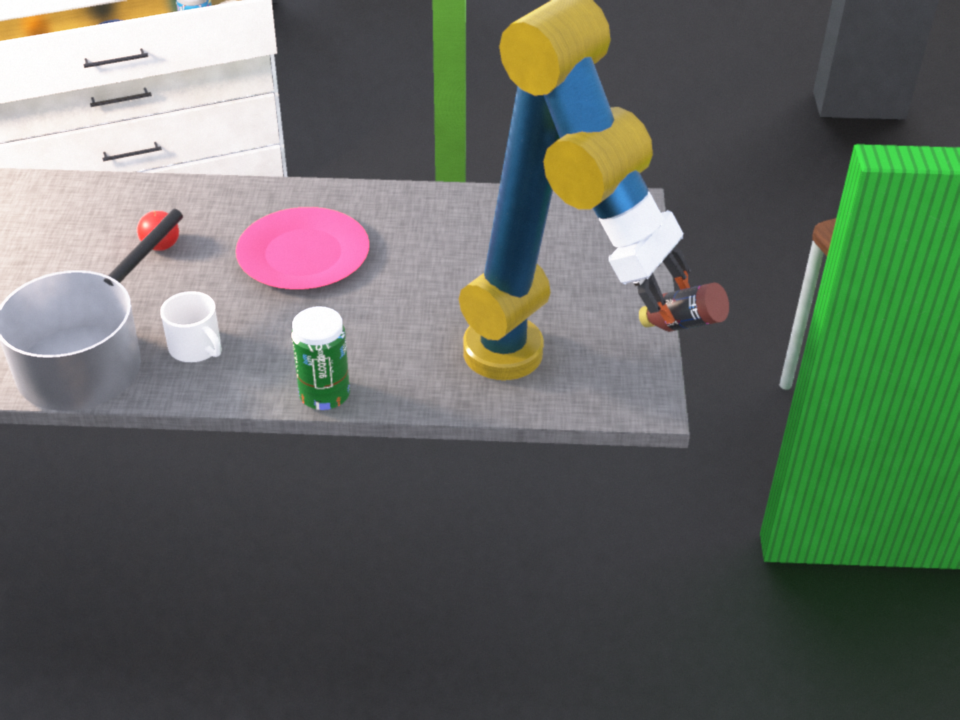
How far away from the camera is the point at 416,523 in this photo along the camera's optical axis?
2.766 m

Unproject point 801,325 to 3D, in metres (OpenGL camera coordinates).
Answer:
(0.722, 0.078, -2.939)

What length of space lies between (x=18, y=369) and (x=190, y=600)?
2.662 feet

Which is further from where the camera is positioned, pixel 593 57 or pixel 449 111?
pixel 449 111

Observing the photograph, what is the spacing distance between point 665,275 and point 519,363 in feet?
1.206

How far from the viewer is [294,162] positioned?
373.8 cm

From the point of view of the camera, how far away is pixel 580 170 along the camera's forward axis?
1651 millimetres

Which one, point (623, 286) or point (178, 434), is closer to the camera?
point (623, 286)

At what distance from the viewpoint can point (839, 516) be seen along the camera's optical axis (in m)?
2.591

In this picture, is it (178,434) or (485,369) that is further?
(178,434)

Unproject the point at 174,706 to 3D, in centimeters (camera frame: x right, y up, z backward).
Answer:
(-56.9, -64.6, -243.8)

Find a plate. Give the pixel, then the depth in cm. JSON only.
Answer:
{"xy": [302, 248], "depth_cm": 228.8}

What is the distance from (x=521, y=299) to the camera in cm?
197.3

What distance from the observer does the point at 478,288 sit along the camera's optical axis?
1.961m

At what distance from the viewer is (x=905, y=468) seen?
98.00 inches

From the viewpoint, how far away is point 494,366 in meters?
2.033

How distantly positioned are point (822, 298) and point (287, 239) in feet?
3.085

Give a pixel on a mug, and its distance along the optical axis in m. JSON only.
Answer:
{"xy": [191, 327], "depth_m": 2.031}

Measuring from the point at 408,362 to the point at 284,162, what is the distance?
1.636 m
